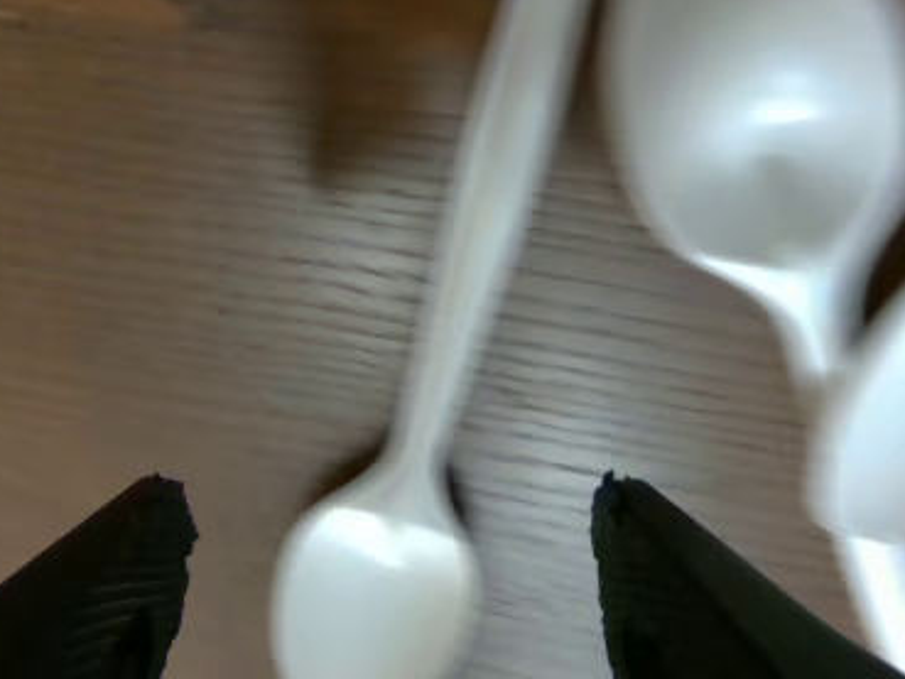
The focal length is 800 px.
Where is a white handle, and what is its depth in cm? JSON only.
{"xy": [535, 40], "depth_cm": 11.7}
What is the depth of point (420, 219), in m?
0.13
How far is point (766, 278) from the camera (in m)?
0.12
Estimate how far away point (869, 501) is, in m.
0.13
